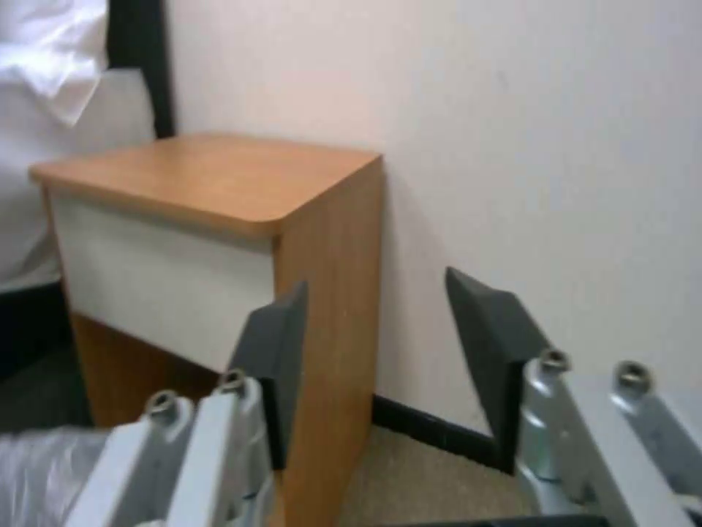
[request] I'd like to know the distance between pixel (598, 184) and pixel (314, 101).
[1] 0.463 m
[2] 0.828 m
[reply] [1]
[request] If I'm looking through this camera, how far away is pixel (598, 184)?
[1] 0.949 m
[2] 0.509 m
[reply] [2]
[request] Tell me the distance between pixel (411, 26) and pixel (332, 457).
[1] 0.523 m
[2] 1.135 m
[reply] [1]
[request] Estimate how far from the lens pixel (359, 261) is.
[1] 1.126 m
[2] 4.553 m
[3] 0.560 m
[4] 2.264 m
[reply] [3]
